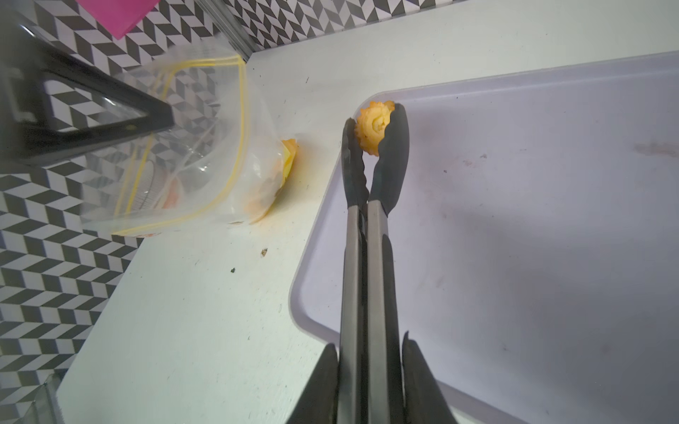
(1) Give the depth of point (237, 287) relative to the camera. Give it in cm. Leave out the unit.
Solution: 29.1
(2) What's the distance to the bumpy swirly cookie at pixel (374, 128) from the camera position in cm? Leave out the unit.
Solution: 17.6
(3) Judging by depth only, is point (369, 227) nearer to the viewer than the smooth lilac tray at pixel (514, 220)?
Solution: Yep
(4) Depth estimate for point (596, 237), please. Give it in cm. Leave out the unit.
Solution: 16.4
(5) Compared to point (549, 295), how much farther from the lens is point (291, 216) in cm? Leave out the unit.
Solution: 13.2
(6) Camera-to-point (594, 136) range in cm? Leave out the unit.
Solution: 19.0
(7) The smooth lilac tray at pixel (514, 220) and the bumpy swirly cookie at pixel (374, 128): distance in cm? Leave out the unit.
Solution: 13.0
